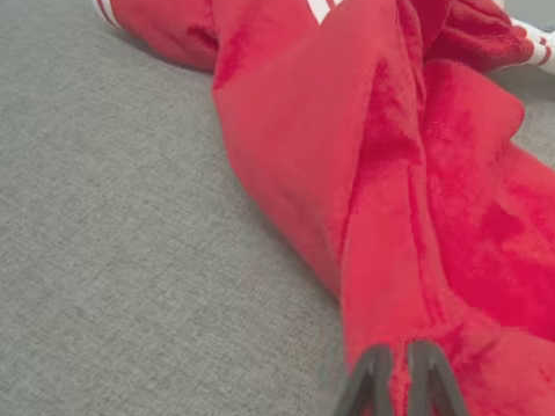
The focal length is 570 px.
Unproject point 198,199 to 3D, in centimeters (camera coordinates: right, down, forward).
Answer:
(-2.7, -0.2, 21.7)

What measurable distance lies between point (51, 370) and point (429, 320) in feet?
0.363

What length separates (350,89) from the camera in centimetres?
16.6

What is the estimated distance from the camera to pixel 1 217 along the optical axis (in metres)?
0.218

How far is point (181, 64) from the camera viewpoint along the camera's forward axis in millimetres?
286

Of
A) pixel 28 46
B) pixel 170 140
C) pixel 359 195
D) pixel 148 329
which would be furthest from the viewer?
pixel 28 46

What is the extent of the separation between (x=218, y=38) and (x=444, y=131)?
10.8 cm

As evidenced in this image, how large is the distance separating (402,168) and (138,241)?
0.312ft

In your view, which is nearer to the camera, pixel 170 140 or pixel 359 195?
pixel 359 195

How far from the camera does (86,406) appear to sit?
0.162 meters

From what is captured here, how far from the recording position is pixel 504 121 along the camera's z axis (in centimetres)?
20.0

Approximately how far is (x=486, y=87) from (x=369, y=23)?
0.191 feet

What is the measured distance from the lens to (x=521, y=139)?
24.4 centimetres

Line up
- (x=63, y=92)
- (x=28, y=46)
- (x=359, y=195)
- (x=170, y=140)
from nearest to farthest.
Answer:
(x=359, y=195) → (x=170, y=140) → (x=63, y=92) → (x=28, y=46)

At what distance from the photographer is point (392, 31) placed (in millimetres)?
176

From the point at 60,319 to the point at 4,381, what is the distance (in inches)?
0.91

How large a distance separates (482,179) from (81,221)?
136 mm

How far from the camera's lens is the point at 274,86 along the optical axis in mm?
199

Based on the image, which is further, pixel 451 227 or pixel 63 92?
pixel 63 92

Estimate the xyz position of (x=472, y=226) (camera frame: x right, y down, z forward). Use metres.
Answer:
(0.060, 0.005, 0.174)

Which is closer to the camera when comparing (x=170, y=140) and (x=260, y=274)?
(x=260, y=274)

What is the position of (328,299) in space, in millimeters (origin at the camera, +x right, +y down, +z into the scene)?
(15, 28, 179)

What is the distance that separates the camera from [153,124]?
0.252m
